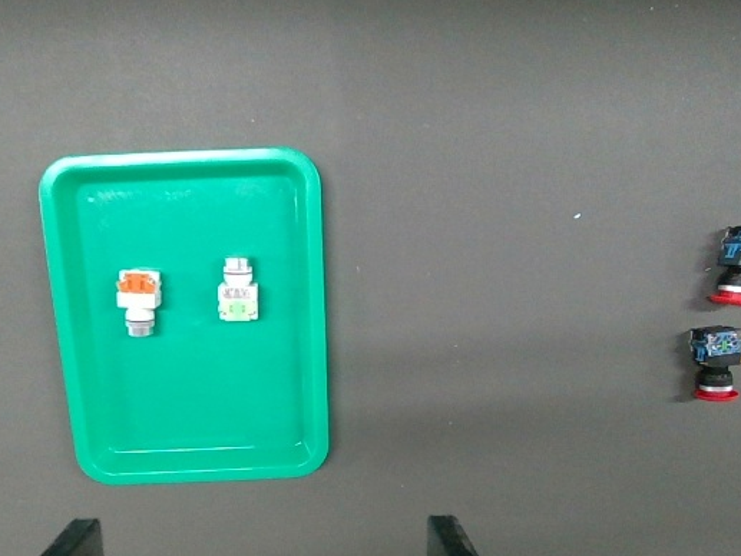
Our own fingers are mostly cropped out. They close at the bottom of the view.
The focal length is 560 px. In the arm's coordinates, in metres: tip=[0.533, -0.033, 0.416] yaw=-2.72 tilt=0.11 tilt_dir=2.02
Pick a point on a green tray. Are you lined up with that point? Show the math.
Green tray: at (209, 399)
Where the gripper would land: (291, 324)
Gap right in the image: about -0.088 m
Gap up in the image: about -0.080 m
Image right, in the arm's axes = (cos(yaw), sin(yaw)) = (cos(-2.72), sin(-2.72)) = (-0.912, -0.409)
Image up, in the arm's axes = (-sin(yaw), cos(yaw)) = (0.409, -0.912)
Move = gap right * image right + gap up * image up = -0.088 * (-0.912, -0.409) + (-0.080) * (0.409, -0.912) = (0.048, 0.109) m
Goal = tip + move = (0.533, -0.033) + (0.048, 0.109) = (0.581, 0.076) m
Length of the move = sqrt(0.048^2 + 0.109^2) = 0.119 m
Lined up (within 0.02 m)? 0.119 >= 0.02, so no
